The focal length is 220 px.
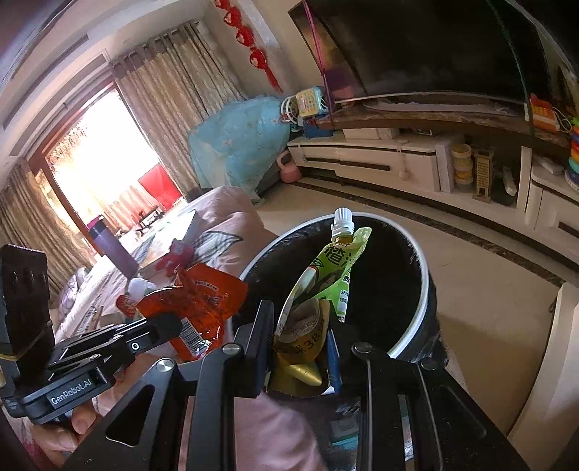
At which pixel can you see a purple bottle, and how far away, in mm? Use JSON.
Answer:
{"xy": [108, 245], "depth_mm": 436}

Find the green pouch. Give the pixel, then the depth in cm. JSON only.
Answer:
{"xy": [325, 275], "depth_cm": 12.7}

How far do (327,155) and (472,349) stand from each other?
1143 mm

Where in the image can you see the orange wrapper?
[199, 308]

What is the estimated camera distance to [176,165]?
6.051 ft

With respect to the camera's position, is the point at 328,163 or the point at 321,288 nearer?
the point at 321,288

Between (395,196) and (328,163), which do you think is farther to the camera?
(328,163)

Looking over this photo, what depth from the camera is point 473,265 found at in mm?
563

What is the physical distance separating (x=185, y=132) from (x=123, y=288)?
1.87 metres

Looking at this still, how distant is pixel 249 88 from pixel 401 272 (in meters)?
2.23

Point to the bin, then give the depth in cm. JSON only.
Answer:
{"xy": [268, 249], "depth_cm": 25.9}

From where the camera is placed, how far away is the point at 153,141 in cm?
161.5

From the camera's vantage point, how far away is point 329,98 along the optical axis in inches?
41.19

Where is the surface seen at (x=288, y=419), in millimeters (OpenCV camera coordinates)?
(-4, 138, 141)

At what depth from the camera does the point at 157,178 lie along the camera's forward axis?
2419 mm

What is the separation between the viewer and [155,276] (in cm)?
36.8

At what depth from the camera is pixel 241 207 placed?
1.915ft

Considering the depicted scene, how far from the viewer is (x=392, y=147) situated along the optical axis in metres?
0.77

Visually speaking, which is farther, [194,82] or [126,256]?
[194,82]

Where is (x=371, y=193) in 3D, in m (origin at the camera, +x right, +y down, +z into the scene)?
(0.406, -0.287, 1.088)

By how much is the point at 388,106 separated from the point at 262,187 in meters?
1.06
